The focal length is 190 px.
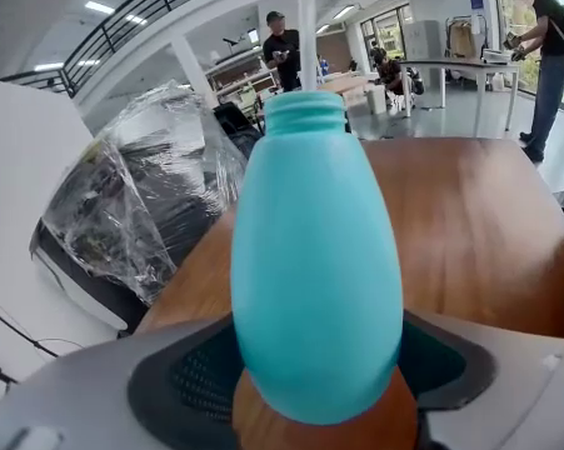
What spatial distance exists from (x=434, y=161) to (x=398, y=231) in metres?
0.183

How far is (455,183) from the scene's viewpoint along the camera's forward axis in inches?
8.11

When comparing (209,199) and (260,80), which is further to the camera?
(260,80)

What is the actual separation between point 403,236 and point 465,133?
2.428 m

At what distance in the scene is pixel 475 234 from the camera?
0.483 ft

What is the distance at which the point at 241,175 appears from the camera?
28.46 inches

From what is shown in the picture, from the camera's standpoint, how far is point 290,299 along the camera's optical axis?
0.053m

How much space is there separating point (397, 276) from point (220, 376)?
0.075m

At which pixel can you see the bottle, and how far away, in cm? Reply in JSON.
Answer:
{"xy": [314, 270], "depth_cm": 5.1}

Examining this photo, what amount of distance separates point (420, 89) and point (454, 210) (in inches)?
129.41

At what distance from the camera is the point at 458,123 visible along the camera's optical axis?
1522 mm

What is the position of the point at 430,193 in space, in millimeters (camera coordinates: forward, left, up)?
(216, -211, 46)

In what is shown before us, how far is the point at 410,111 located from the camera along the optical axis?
2175 millimetres

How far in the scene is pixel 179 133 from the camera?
1.464 ft

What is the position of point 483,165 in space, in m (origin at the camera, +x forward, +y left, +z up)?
(0.198, -0.331, 0.101)

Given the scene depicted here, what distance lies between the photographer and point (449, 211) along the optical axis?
0.602 feet

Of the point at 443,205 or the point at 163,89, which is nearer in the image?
the point at 443,205

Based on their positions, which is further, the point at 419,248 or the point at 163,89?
the point at 163,89
